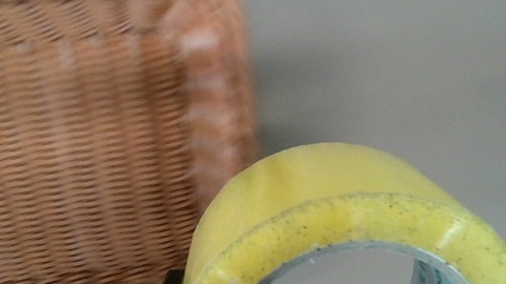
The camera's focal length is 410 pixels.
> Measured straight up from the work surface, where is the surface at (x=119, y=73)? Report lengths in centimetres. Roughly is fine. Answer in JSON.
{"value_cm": 0}
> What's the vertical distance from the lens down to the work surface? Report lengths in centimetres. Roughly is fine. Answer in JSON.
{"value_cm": 27}
